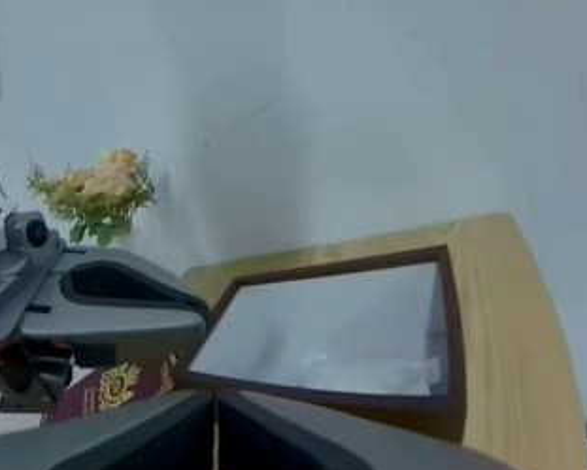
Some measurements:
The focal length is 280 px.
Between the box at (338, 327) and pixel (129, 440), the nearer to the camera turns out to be pixel (129, 440).
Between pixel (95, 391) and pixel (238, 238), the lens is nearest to pixel (95, 391).
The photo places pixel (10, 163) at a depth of 24 inches.
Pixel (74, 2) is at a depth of 14 inches.
